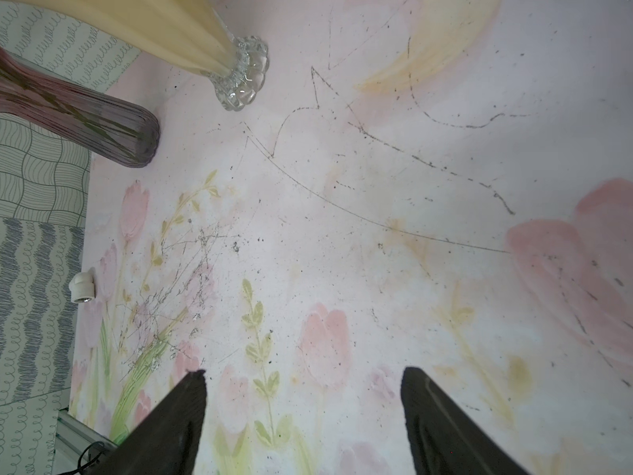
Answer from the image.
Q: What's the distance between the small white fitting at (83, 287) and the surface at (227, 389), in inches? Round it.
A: 17 inches
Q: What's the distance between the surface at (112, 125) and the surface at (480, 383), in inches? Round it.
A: 22 inches
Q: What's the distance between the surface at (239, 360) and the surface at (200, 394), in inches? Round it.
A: 9 inches
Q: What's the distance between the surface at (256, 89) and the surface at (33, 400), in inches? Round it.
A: 30 inches
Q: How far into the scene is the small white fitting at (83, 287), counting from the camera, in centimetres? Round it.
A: 52 centimetres
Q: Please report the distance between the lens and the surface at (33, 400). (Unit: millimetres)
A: 536 millimetres
